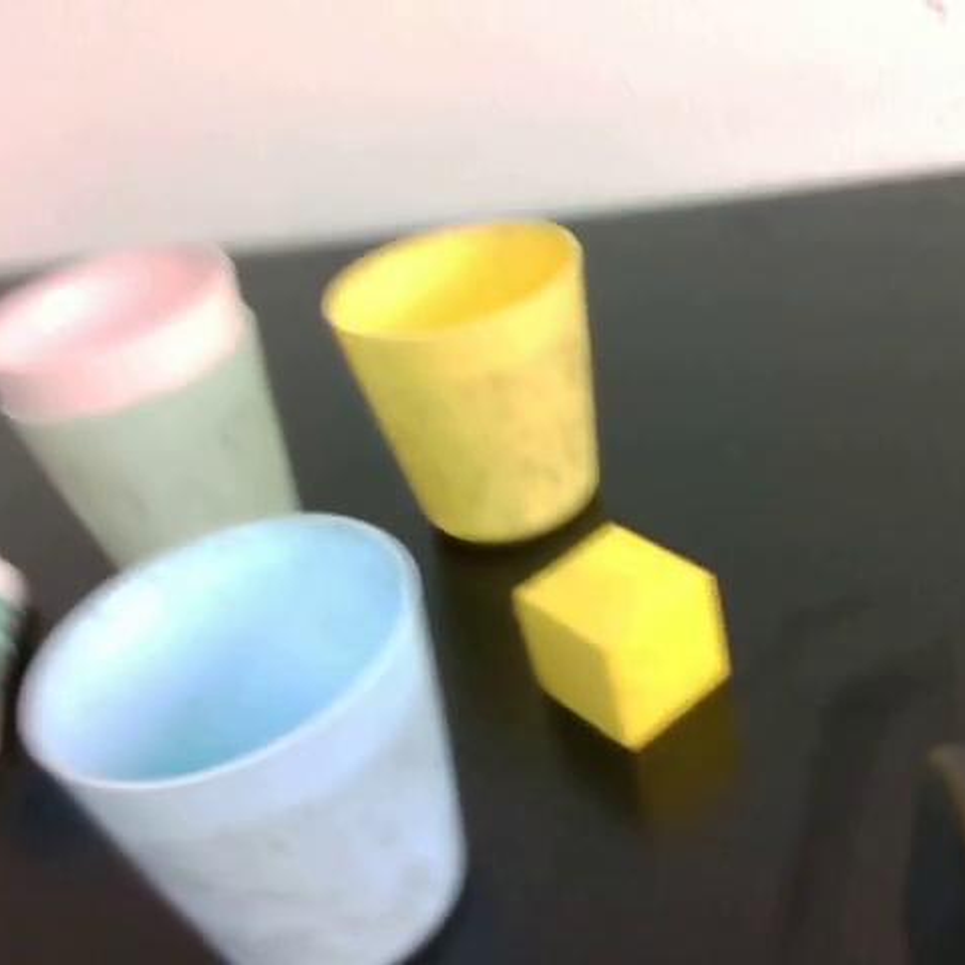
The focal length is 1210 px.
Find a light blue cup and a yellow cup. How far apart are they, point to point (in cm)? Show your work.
Light blue cup: at (232, 704), depth ≈ 27.1 cm
Yellow cup: at (469, 443), depth ≈ 35.5 cm
Gap in the image plane ≈ 8.0 cm
Depth gap = 35.5 - 27.1 = 8.4 cm
Total distance = sqrt(gap in the image plane^2 + depth gap^2) = sqrt(8.0^2 + 8.4^2) = 11.6 cm
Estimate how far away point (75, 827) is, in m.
0.320
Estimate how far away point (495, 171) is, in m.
0.631
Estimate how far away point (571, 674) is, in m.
0.300
